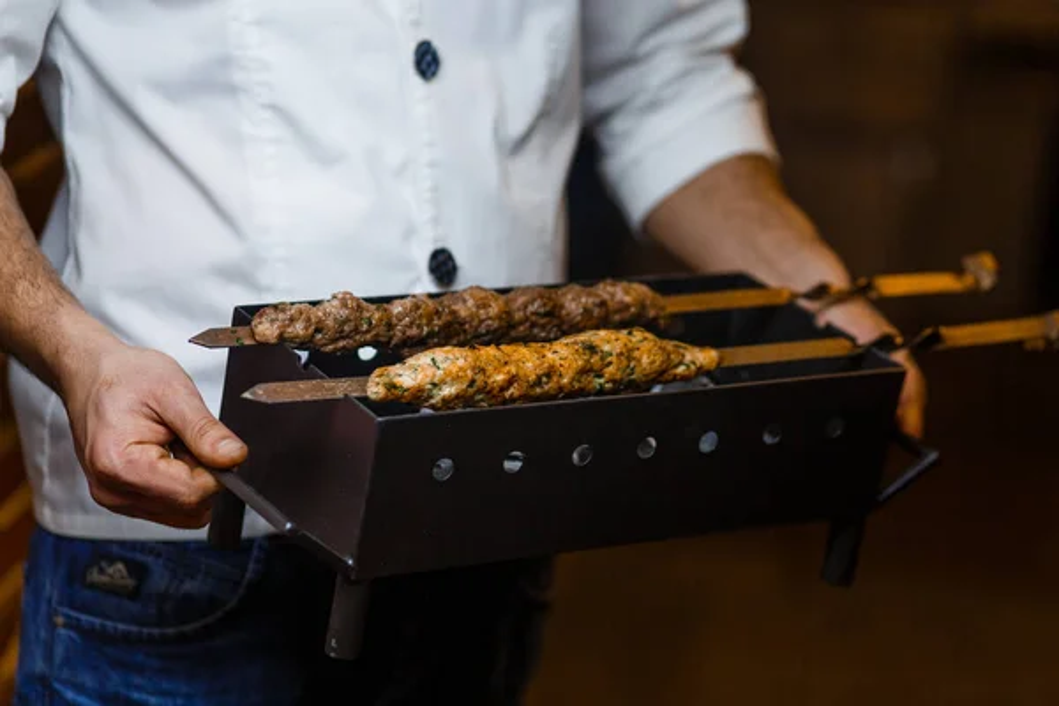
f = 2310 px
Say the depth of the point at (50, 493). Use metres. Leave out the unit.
1.56
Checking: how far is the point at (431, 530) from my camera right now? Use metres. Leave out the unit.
1.32
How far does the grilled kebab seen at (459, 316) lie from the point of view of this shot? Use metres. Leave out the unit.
1.47
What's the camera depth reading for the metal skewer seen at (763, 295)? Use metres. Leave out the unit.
1.59
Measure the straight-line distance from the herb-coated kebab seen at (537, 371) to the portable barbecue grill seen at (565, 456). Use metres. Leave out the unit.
0.08
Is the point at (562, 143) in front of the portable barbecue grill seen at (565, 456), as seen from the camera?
Nope
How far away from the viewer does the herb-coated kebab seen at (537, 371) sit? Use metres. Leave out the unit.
1.40
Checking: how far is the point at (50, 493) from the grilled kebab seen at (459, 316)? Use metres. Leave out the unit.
0.32
